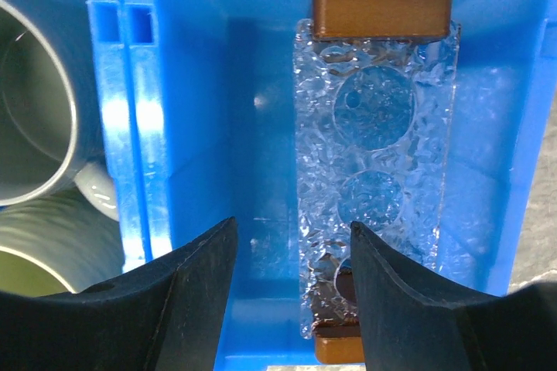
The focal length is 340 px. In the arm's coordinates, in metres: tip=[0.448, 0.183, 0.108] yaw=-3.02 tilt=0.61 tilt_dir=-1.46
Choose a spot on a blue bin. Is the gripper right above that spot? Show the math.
Blue bin: pixel (193, 56)
Where the gripper would land: (293, 207)
Offset right in the picture ~ -0.043 m
Offset up in the picture ~ 0.073 m
Picture right, in the arm's axes = (cos(yaw), sin(yaw)) = (cos(-3.02), sin(-3.02)) = (-0.993, -0.121)
Picture up, in the arm's axes = (-sin(yaw), cos(yaw)) = (0.121, -0.993)
Move = offset right * picture right + offset up * picture up = -0.043 * (-0.993, -0.121) + 0.073 * (0.121, -0.993) = (0.052, -0.067) m
New position = tip + move = (0.448, 0.183) + (0.052, -0.067) = (0.500, 0.116) m
Length of the move = sqrt(0.052**2 + (-0.067)**2) = 0.085 m
Lined up (within 0.02 m)? 0.085 >= 0.02, so no
